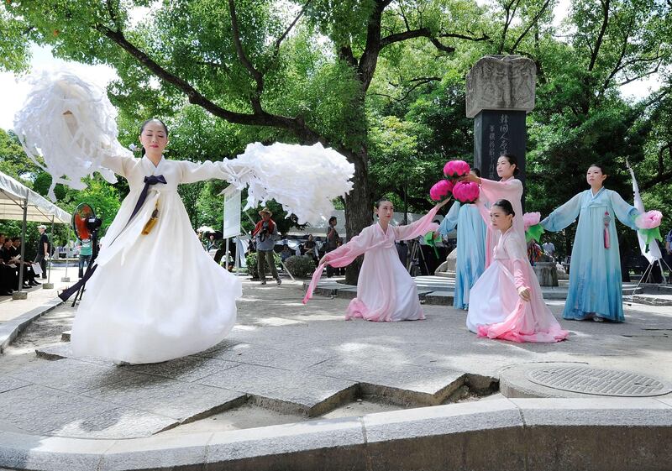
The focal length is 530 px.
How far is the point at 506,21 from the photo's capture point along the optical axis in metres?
17.5

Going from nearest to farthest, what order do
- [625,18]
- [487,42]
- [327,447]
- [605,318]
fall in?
[327,447] → [605,318] → [487,42] → [625,18]

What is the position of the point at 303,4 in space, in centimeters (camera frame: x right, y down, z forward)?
(-69, -489, 1127)

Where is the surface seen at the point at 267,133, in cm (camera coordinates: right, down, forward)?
(-168, -250, 1307)

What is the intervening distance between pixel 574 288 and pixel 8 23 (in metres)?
13.4

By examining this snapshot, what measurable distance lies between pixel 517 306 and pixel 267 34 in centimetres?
911

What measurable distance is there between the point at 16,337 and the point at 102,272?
3427mm

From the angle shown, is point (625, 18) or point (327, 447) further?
point (625, 18)

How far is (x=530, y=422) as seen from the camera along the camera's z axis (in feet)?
8.95

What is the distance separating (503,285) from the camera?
5793 millimetres

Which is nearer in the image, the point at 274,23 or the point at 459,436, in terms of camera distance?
the point at 459,436

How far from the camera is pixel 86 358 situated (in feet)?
14.8

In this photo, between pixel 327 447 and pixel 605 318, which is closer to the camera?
pixel 327 447

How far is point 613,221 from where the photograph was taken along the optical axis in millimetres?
7199

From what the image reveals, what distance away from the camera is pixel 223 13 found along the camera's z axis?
11.7m

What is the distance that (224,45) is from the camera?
451 inches

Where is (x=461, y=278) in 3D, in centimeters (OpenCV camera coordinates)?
(195, 66, 824)

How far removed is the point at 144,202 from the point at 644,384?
3.87 m

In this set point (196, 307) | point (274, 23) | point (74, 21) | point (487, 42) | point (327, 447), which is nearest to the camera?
point (327, 447)

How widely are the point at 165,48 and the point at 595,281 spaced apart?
390 inches

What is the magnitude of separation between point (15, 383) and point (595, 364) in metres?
4.38

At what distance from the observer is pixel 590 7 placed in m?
19.8

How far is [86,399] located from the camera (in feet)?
11.6
